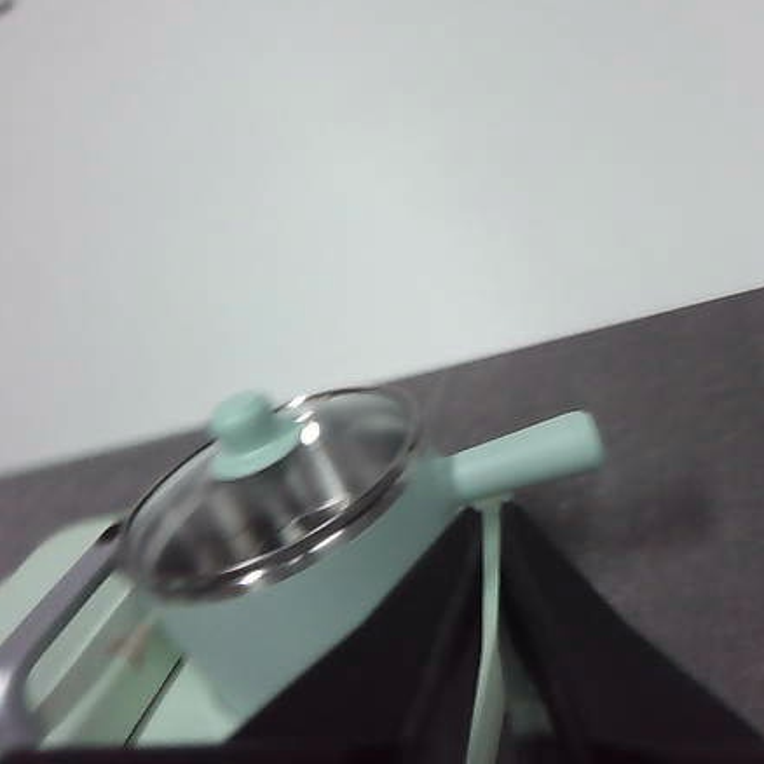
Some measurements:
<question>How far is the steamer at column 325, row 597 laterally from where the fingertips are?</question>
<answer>About 7.0cm left.</answer>
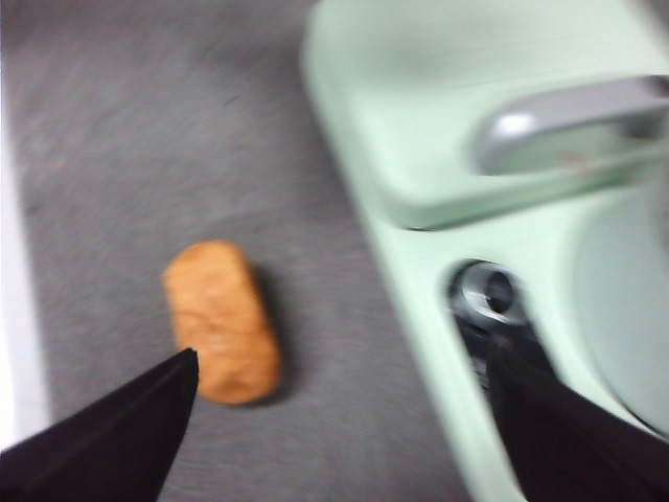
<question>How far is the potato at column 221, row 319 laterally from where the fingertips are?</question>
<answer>About 6.8cm left.</answer>
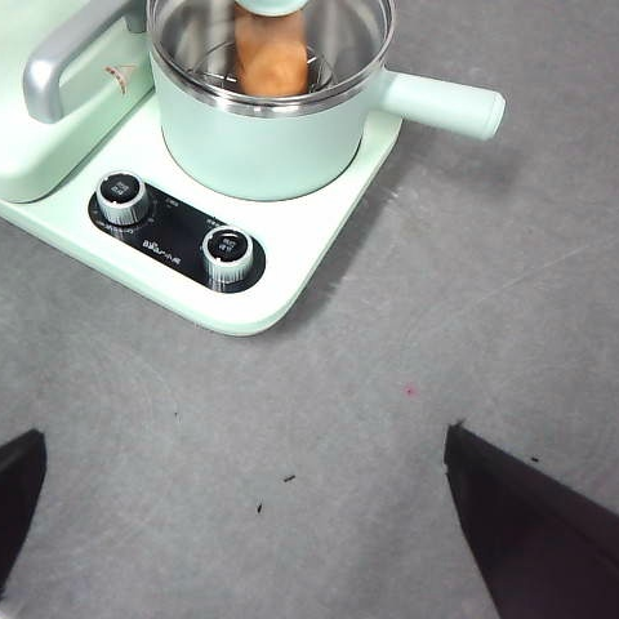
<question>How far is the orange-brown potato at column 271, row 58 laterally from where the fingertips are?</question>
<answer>About 1.7cm right.</answer>
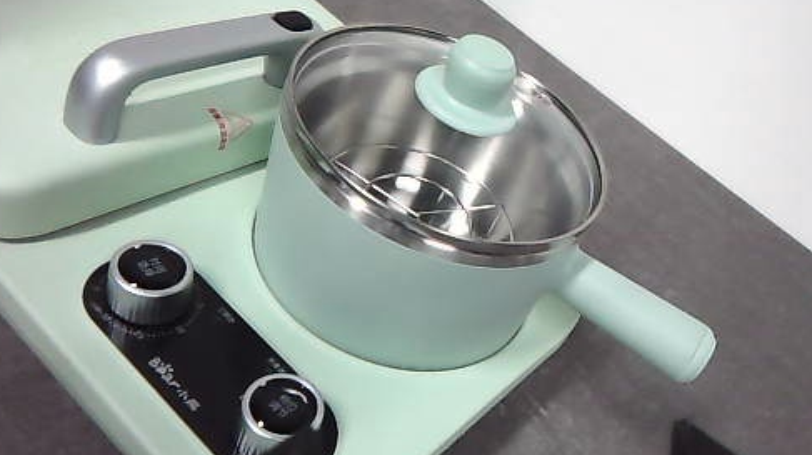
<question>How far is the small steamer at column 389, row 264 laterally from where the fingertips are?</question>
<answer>About 4.5cm left.</answer>
